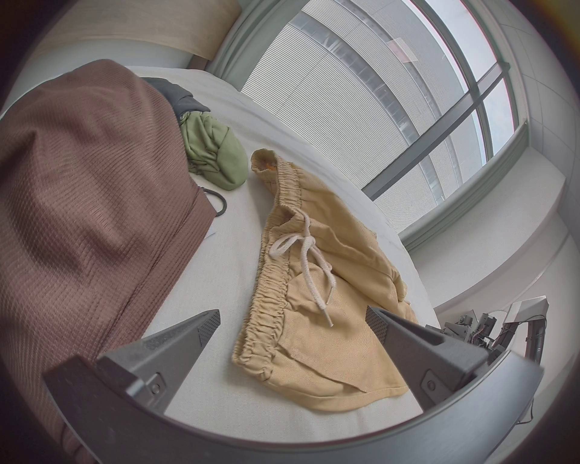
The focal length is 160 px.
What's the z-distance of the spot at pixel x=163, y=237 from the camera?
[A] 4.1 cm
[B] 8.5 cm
[B] 8.5 cm
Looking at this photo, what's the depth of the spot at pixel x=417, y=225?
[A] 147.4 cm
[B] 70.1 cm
[A] 147.4 cm
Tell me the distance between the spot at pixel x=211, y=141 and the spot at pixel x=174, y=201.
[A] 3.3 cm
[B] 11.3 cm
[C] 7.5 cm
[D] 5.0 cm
[B] 11.3 cm
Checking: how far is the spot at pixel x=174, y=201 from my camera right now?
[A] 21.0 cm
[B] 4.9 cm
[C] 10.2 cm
[C] 10.2 cm
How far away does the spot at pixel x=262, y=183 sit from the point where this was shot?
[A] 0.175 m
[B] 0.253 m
[B] 0.253 m
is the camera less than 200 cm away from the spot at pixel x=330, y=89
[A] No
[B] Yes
[B] Yes
